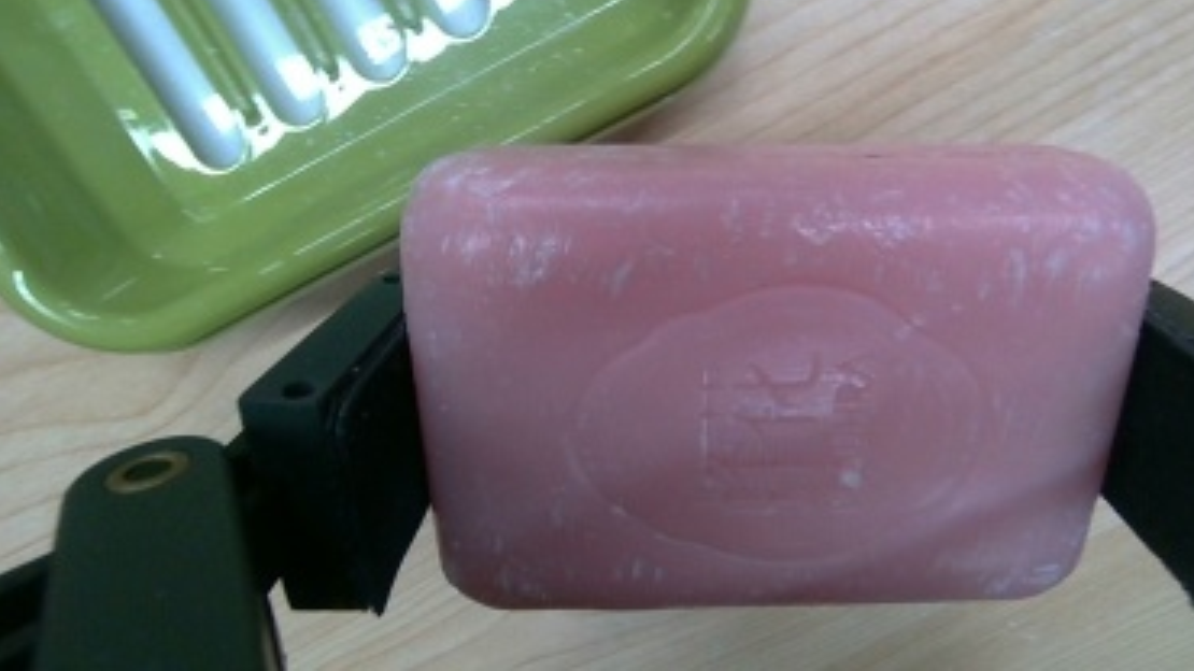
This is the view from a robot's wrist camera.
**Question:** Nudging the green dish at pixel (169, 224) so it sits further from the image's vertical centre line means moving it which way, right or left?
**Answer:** Left.

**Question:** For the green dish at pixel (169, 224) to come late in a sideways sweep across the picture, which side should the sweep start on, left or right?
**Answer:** Right.

